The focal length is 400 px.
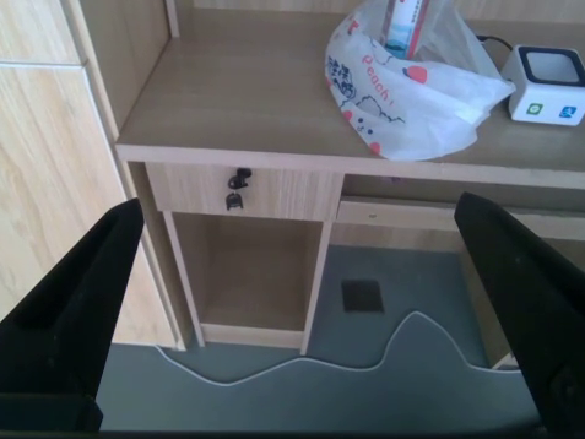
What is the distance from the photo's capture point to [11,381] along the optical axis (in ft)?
0.24

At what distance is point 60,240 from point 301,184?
41.8cm

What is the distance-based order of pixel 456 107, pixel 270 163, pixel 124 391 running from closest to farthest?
pixel 456 107, pixel 270 163, pixel 124 391

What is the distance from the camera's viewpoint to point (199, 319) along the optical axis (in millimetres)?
917

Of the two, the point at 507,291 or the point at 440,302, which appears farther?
the point at 440,302

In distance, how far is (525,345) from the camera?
0.10 meters

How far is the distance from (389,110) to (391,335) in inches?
28.91

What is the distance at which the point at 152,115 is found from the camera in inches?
22.06

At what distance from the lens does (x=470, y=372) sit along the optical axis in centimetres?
104.8

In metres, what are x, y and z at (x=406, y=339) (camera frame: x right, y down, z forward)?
(0.299, 0.313, 1.085)

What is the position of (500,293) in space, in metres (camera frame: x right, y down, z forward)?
(0.053, 0.019, 0.108)

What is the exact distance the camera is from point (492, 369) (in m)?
1.05

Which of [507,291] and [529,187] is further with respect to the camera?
[529,187]

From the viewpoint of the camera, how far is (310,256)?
2.763ft

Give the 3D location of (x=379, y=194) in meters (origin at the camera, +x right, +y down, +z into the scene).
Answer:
(0.131, -0.037, 0.624)

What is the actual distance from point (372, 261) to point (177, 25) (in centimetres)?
81.6

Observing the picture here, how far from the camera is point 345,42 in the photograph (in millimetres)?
557

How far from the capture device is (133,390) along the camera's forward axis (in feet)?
3.06

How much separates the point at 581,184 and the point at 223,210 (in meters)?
0.48

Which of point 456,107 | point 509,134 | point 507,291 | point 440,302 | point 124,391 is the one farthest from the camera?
point 440,302

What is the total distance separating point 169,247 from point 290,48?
41.8 centimetres

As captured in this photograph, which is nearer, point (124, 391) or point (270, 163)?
point (270, 163)

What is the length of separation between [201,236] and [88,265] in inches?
30.98
